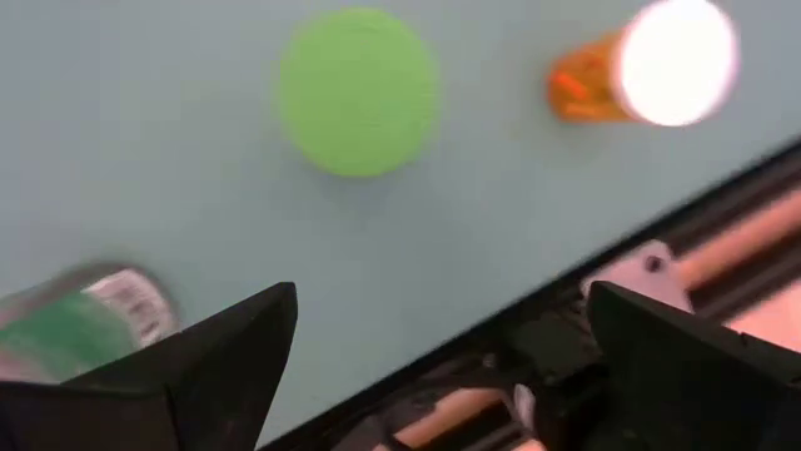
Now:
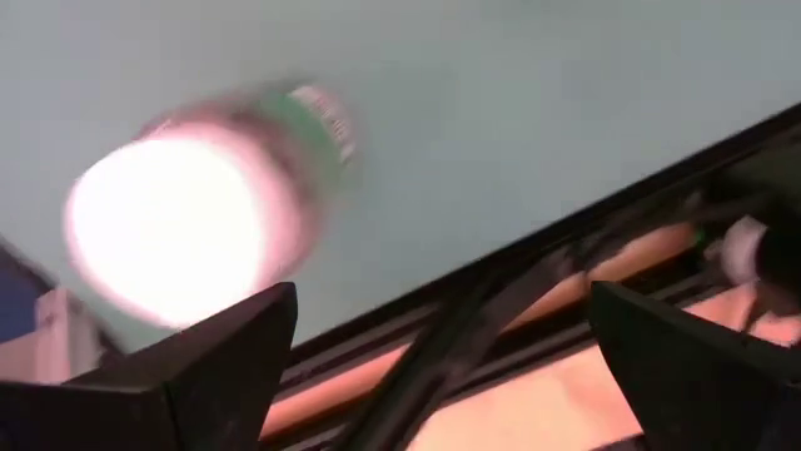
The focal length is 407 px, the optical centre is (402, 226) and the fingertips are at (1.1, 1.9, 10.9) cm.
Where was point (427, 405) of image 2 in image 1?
out of view
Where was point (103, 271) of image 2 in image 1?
out of view
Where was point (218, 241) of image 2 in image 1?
out of view
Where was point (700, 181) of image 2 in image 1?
[493, 341]
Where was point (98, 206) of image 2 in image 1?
out of view
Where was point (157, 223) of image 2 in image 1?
out of view
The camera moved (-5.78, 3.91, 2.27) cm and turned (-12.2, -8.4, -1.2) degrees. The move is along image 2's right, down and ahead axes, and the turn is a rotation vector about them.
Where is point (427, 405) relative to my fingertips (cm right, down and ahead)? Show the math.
Match in image 1: out of view, so can't triangulate
Depth by eye ≈ 19.4 cm
Right of the camera = (x - centre x) × depth / focal length = (427 - 402) × 19.4 / 407 = 1.2 cm
Down from the camera = (y - centre y) × depth / focal length = (405 - 226) × 19.4 / 407 = 8.5 cm
Offset = (right, down, depth) - fingertips = (1.2, 8.5, 19.4) - (1.1, 1.9, 10.9) = (0.1, 6.6, 8.5) cm
Is that point where the fingertips would close? no
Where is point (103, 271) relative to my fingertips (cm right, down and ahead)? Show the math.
Match in image 1: out of view, so can't triangulate
Depth by eye ≈ 10.8 cm
Right of the camera = (x - centre x) × depth / focal length = (103 - 402) × 10.8 / 407 = -7.9 cm
Down from the camera = (y - centre y) × depth / focal length = (271 - 226) × 10.8 / 407 = 1.2 cm
Offset = (right, down, depth) - fingertips = (-7.9, 1.2, 10.8) - (1.1, 1.9, 10.9) = (-9.0, -0.7, -0.1) cm
Is that point where the fingertips would close? no
